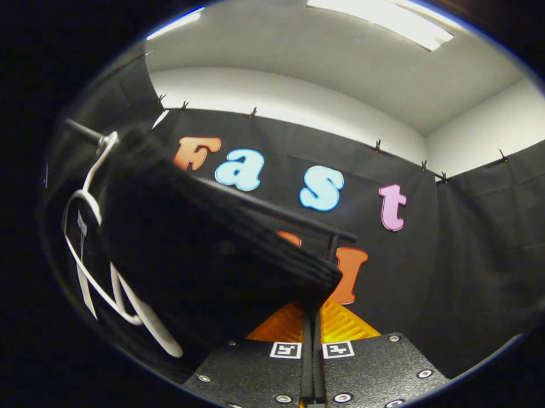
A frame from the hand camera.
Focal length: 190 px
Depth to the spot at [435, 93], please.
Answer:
39.1 inches
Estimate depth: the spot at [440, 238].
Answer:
26.9 inches
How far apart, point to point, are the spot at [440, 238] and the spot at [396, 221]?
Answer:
14.4 inches
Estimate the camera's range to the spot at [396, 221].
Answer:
28.5 inches
